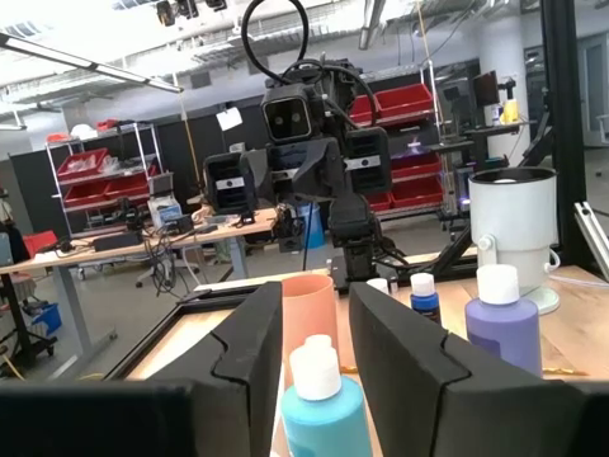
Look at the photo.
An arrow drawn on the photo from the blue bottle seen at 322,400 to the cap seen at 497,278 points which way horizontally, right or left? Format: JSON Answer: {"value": "right"}
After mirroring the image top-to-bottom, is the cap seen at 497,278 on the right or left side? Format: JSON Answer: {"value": "right"}
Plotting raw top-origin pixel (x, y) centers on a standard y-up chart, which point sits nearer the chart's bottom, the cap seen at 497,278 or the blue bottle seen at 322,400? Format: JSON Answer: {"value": "the cap"}
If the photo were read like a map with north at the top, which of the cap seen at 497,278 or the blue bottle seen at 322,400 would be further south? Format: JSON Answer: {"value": "the blue bottle"}
